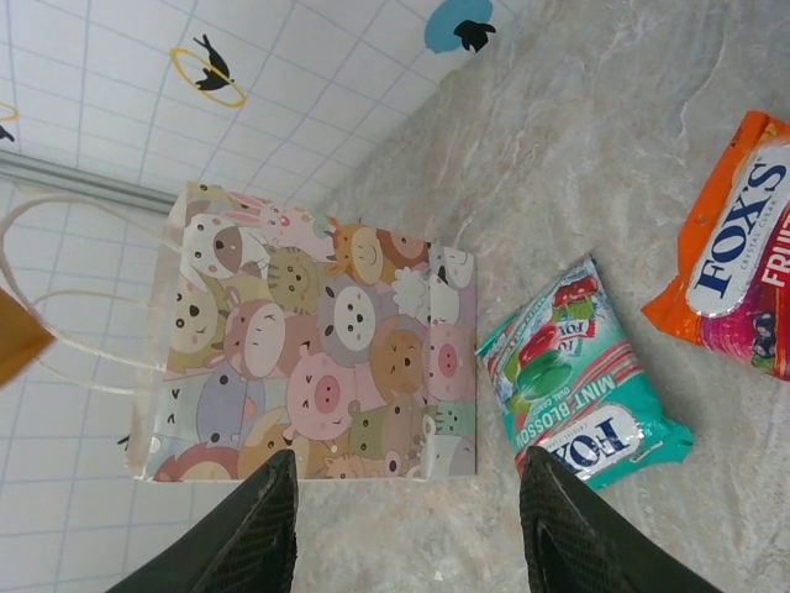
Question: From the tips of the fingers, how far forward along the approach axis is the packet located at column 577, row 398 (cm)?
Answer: ~18.8 centimetres

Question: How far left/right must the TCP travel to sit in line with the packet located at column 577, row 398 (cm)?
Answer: Right 11.3 centimetres

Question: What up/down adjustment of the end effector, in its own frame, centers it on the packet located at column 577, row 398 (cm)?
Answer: Down 12.6 centimetres

